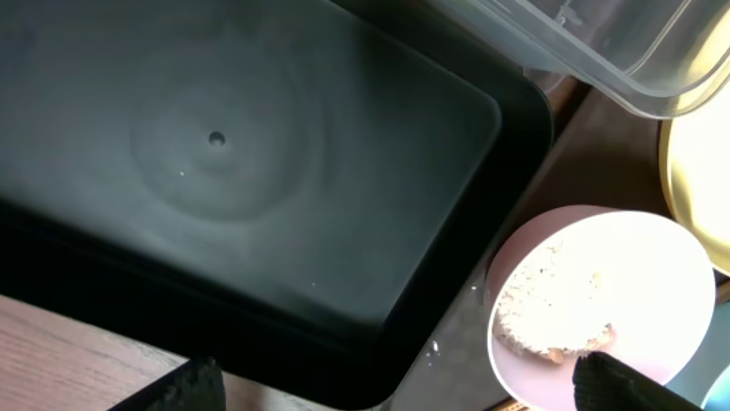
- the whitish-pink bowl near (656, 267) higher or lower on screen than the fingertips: higher
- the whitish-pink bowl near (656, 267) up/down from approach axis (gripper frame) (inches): down: 2.3
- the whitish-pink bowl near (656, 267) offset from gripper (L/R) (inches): right: 5.6
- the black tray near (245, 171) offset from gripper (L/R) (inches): left: 3.0
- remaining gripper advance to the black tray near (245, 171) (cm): 14.3
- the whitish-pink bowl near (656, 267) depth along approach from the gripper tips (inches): 5.4
